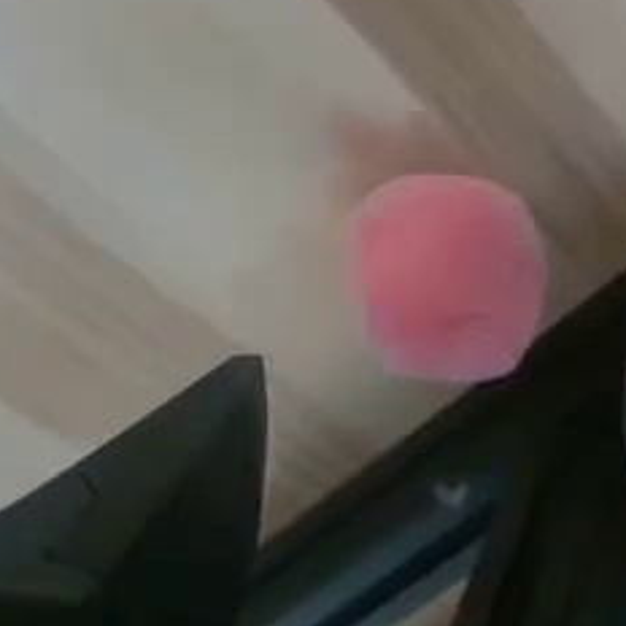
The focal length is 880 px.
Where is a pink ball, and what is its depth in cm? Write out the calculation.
Position in the image: (446, 276)
Opposite edges: (447, 174), (447, 384)
Size in the image = 384 - 174 = 210 px
True size ≈ 3.2 cm
Distance = focal length × true size / size in the image = 880 × 3.2 / 210 = 13.4 cm
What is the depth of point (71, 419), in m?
0.159
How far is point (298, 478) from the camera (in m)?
0.173
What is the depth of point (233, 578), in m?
0.087
